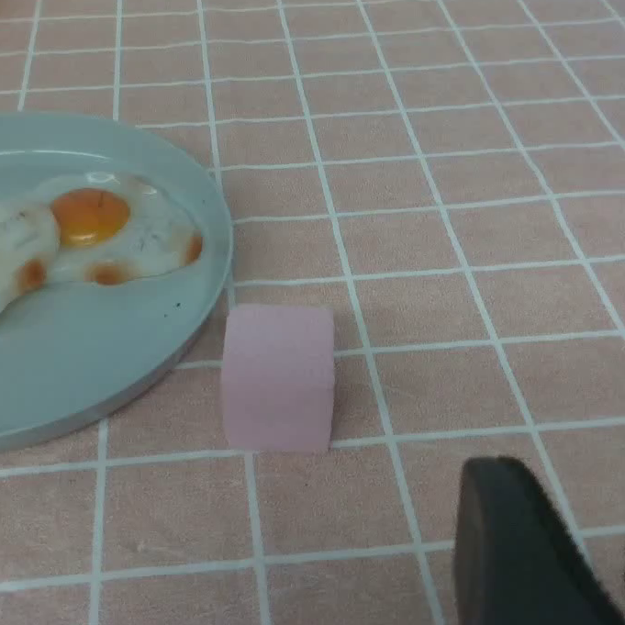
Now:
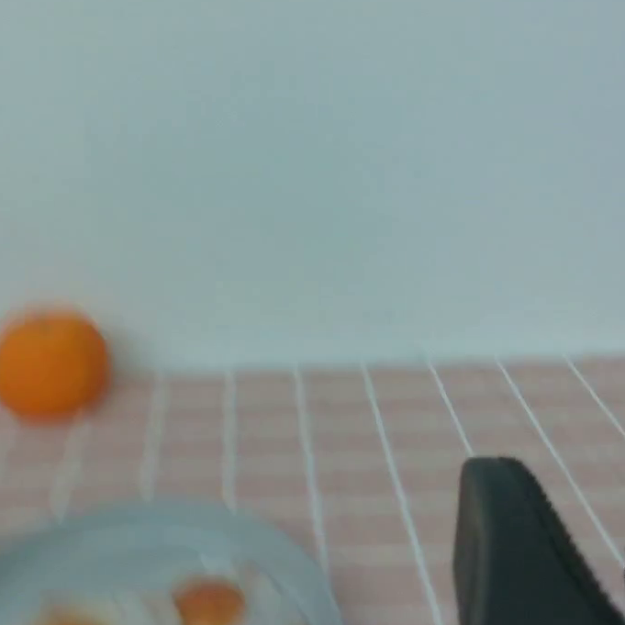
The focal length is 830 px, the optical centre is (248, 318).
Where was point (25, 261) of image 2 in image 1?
out of view
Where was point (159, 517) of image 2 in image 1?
[33, 131]
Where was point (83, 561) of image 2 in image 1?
out of view
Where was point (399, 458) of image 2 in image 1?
[308, 73]
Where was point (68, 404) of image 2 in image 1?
out of view
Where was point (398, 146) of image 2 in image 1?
out of view
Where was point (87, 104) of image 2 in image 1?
out of view
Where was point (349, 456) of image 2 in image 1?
[252, 72]
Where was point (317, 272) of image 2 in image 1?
out of view
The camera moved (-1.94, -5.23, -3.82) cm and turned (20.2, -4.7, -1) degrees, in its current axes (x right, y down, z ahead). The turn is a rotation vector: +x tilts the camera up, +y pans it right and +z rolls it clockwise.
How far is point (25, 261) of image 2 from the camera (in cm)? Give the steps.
Same point in image 1: out of view, so can't triangulate
Estimated depth ≈ 56.4 cm
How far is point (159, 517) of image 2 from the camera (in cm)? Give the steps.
Same point in image 1: (33, 131)
Lens distortion: small
With the camera's turn undone = (33, 131) rotated by (-20.2, 4.7, 1) degrees = (108, 425)
Shift in y = 425 − 517 = -92 px
Pixels from centre = 425 − 318 = 107 px
Depth = (focal length × move down − pixels from centre × move ahead) / shift = (830 × (-5.23) − 107 × (-3.82)) / (-92) = (-4340.9 − (-408.74)) / (-92) = -3932.16 / (-92) = 42.7 cm
